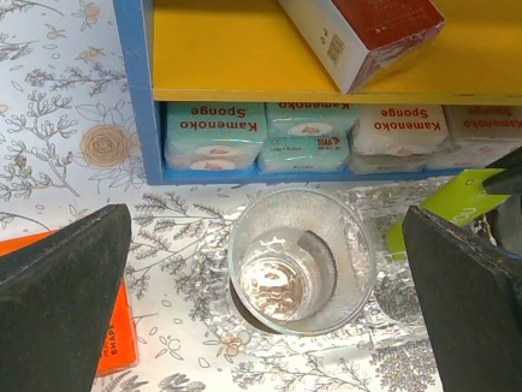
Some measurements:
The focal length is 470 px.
(1) distance from fingertips to the orange box seen at (119, 349) in centimeters? Answer in JSON.
Solution: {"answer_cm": 21.0}
